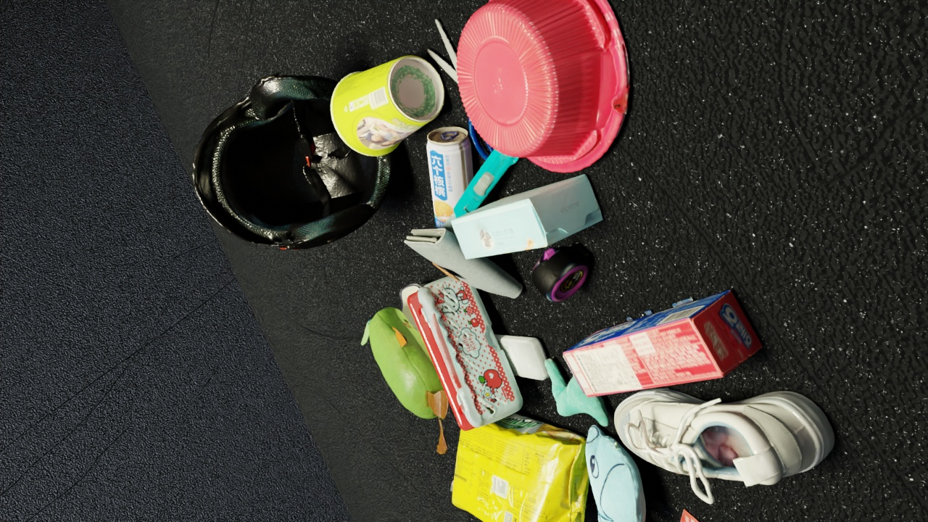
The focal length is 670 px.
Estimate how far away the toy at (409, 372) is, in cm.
101.7
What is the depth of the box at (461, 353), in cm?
89.2
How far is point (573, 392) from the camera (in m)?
0.78
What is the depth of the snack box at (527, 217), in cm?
70.0
